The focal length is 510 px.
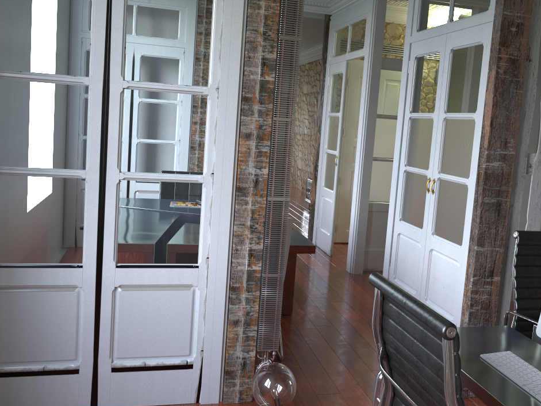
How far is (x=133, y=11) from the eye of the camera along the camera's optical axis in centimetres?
231

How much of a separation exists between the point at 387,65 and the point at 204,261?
10.8 ft

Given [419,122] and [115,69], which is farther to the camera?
[419,122]

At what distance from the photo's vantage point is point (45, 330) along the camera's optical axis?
8.11ft

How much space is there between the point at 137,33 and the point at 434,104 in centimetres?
232

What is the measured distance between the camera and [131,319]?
2558mm

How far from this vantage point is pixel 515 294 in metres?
2.47

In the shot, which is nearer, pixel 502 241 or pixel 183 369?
pixel 183 369

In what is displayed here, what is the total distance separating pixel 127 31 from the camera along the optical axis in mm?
2321

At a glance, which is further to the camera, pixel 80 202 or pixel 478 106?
pixel 478 106

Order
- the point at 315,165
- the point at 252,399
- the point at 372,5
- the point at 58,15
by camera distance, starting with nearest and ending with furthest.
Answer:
the point at 58,15 < the point at 252,399 < the point at 372,5 < the point at 315,165

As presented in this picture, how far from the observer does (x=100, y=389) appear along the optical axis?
2.57 meters

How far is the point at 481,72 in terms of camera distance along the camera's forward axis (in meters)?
3.19

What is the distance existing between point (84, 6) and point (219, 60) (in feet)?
2.14

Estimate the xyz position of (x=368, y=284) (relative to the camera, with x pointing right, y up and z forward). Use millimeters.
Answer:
(923, -770, 4866)

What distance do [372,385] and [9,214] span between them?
2149 mm

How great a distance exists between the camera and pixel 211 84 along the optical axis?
95.8 inches

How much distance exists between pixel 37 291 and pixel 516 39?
272 cm

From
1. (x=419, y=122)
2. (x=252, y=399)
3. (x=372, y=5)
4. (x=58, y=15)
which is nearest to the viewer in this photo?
(x=58, y=15)

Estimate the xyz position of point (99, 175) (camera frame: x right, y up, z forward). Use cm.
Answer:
(-80, 13, 239)

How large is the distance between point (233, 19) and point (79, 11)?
70 cm

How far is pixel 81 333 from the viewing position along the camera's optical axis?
251 centimetres

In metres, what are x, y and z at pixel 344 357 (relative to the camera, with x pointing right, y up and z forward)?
(0.48, -0.99, 3.34)
